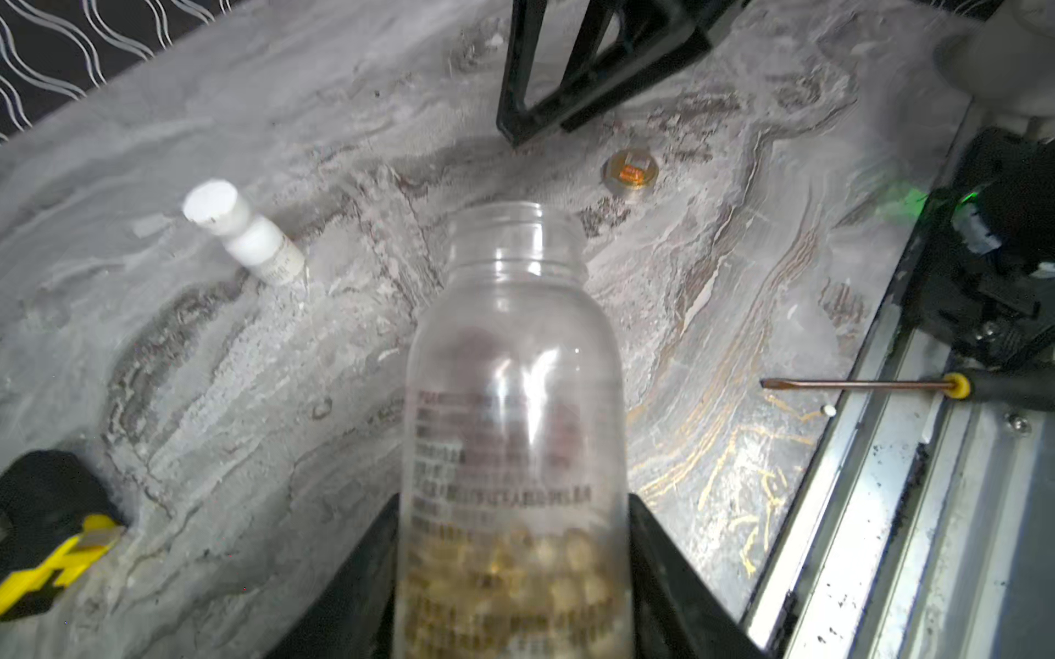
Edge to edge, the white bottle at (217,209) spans 3 centimeters.
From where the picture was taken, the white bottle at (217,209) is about 22 centimeters away.
